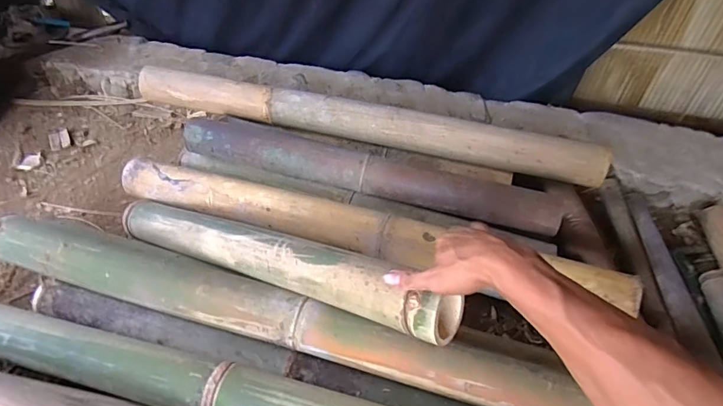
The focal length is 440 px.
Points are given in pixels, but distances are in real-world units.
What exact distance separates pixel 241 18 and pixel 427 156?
742 mm

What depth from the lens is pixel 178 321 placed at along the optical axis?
2.039ft

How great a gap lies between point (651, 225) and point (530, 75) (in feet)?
1.56

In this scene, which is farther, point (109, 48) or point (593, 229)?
point (109, 48)

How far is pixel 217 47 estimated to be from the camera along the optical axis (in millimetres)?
1323

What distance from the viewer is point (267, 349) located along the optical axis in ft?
1.93

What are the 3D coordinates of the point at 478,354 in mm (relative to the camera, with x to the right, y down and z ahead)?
(138, 180, 517)

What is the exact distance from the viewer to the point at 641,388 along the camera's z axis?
0.29 metres

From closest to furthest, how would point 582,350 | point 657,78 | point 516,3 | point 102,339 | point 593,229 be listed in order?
point 582,350, point 102,339, point 593,229, point 516,3, point 657,78

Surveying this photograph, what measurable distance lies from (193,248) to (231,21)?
2.714ft

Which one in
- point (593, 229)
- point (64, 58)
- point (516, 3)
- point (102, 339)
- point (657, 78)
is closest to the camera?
point (102, 339)

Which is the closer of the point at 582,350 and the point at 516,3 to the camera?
the point at 582,350

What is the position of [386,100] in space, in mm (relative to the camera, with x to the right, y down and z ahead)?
(58, -247, 1051)

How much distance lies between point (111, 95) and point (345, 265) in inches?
37.08

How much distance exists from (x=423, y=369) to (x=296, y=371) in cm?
17.1

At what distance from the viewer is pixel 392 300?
0.48 metres

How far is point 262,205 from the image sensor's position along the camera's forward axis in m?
0.73

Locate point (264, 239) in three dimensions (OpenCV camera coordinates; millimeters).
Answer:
(-135, 50, 600)

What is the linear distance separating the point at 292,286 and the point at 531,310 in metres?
0.31

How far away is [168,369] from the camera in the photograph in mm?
545

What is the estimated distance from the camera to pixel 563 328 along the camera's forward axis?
0.33 m

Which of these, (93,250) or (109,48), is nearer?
(93,250)

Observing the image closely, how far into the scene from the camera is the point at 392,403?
1.806 ft
